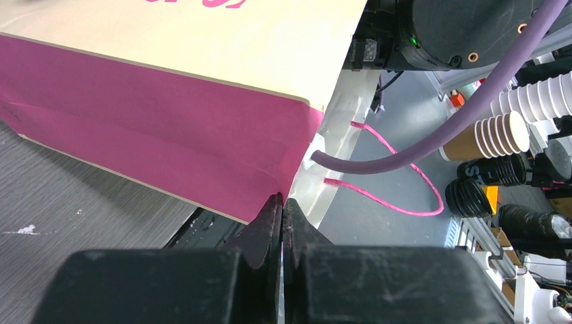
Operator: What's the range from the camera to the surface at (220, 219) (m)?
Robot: 0.354 m.
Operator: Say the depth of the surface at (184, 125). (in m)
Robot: 0.137 m.
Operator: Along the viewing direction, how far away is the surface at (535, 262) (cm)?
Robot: 267.2 cm.
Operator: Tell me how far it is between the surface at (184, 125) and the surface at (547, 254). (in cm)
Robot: 349.3 cm.
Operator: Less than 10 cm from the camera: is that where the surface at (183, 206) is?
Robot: No.
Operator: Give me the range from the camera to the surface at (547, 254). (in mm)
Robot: 2564 mm.
